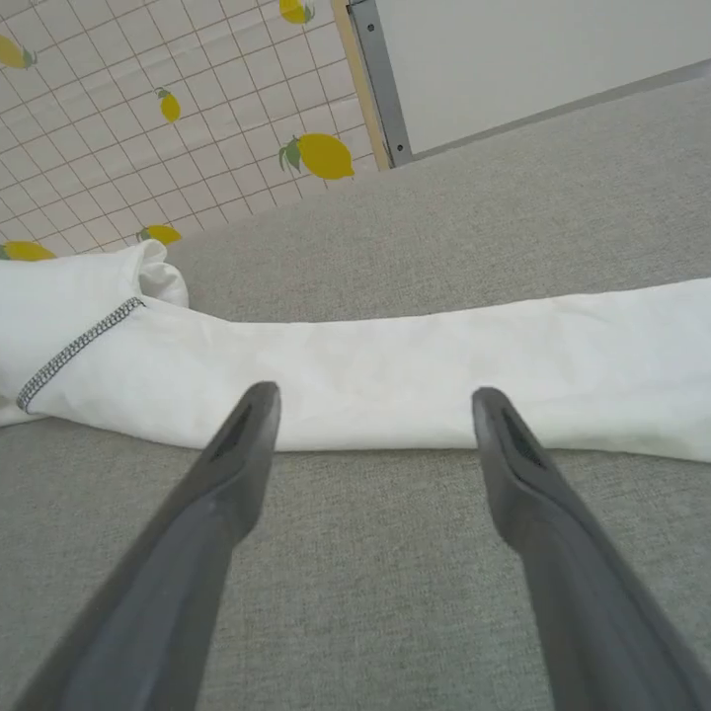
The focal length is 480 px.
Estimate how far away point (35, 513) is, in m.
0.200
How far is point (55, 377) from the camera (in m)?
0.235
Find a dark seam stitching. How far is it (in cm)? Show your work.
Location: (132, 304)
Opposite edges: (17, 406), (134, 297)
Apparent size = sqrt((134 - 17)^2 + (406 - 297)^2) = 160 px
True size ≈ 8.1 cm
Distance from the camera = focal length * true size / apparent size = 480 * 8.1 / 160 = 24.3 cm
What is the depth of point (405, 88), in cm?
90.9
